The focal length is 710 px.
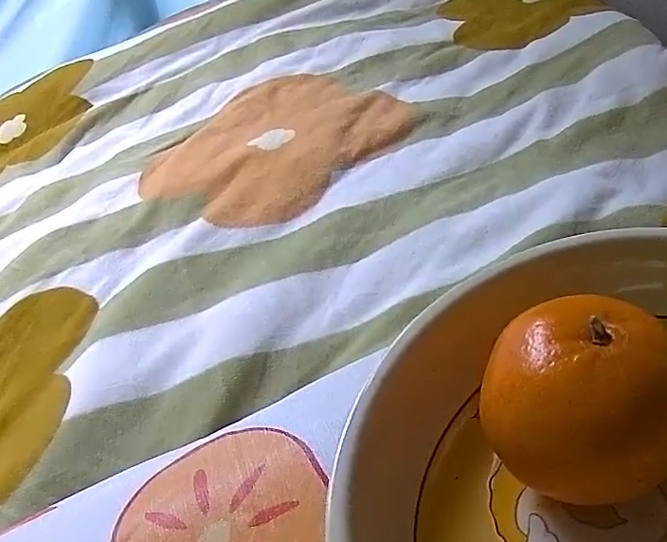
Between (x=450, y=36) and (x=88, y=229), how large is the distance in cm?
48.9

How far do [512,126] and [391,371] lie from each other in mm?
529

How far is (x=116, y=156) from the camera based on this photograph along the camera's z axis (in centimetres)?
81.1

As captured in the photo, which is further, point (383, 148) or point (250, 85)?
point (250, 85)

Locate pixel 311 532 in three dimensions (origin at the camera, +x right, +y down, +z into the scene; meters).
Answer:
(-0.008, 0.080, 0.208)

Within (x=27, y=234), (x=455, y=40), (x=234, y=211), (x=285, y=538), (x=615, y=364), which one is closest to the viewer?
(x=615, y=364)

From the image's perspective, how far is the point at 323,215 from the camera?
63.7cm

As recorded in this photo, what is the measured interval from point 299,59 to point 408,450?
2.476 feet

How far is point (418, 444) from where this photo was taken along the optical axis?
0.669 ft

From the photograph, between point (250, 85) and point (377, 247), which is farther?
point (250, 85)

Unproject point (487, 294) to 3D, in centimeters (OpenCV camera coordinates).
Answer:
(4.9, 0.7, 22.3)

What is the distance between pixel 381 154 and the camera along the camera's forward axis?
693mm

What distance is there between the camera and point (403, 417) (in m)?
0.202

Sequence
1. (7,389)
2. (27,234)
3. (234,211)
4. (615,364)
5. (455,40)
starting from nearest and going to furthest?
(615,364) < (7,389) < (234,211) < (27,234) < (455,40)

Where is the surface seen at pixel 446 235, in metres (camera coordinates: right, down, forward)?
(0.092, -0.030, 0.579)

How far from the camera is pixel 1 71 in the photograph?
50.42 inches

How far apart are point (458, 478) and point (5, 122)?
98.0 centimetres

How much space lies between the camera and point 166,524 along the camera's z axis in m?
0.224

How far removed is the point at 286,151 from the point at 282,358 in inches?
10.92

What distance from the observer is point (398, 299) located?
54.1 centimetres

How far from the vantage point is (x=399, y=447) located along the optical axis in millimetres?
198

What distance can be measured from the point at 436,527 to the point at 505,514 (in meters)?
0.021

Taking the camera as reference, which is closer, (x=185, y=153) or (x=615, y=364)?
(x=615, y=364)
